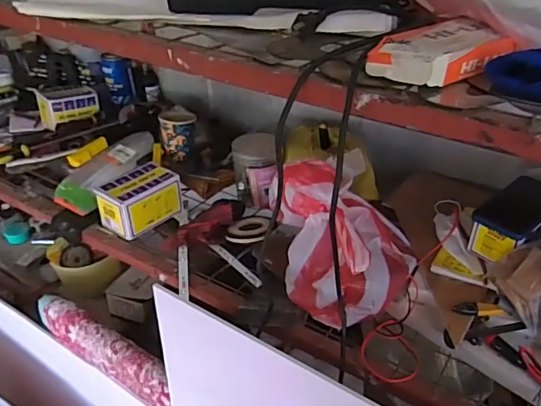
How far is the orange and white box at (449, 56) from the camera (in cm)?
45.7
